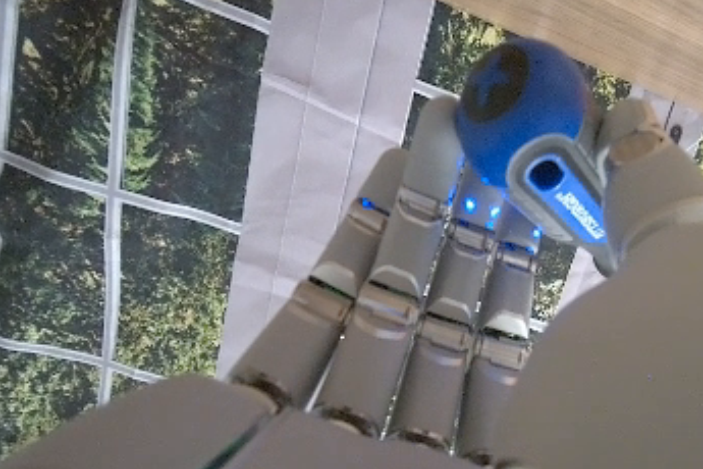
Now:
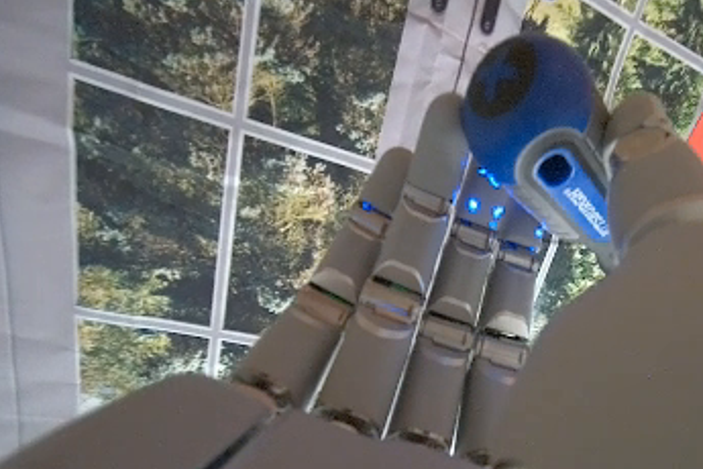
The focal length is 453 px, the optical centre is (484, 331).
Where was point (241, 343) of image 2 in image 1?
hidden
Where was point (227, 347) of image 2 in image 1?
hidden
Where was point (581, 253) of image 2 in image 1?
out of view
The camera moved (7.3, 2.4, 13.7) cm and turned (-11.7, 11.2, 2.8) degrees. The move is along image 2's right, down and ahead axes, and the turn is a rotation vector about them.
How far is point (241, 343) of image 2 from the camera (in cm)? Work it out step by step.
In image 1: hidden, so can't triangulate
Depth by eye ≈ 48.4 cm
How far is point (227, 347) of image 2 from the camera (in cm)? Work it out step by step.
In image 1: hidden, so can't triangulate
Depth by eye ≈ 48.2 cm
